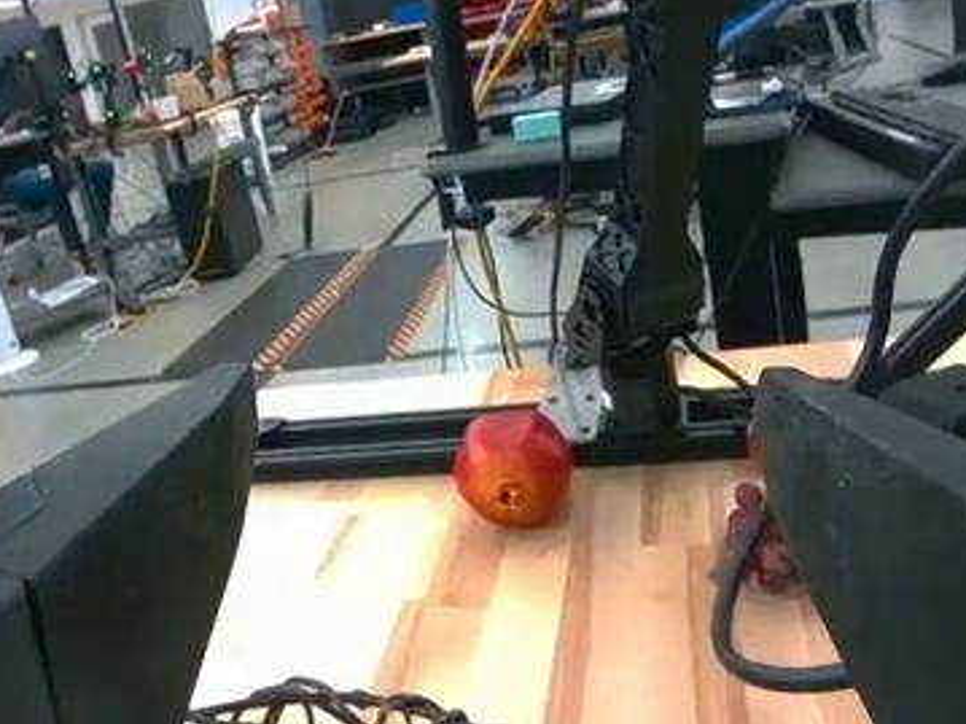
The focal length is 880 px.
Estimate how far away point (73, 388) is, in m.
3.541
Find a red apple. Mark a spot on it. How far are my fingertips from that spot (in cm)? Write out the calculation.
Where the fingertips would meet: pixel (511, 403), depth: about 11.0 cm
Red apple: pixel (515, 453), depth: about 56.7 cm
Ahead = object depth - fingertip depth = 56.7 - 11.0 = 45.7 cm
Right of the fingertips: about 4.5 cm
Down from the fingertips: about 11.3 cm
Total distance = sqrt(ahead^2 + right^2 + down^2) = sqrt(45.7^2 + 4.5^2 + 11.3^2) = 47.3 cm
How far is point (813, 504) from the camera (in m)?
0.092
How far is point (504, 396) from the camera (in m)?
0.769
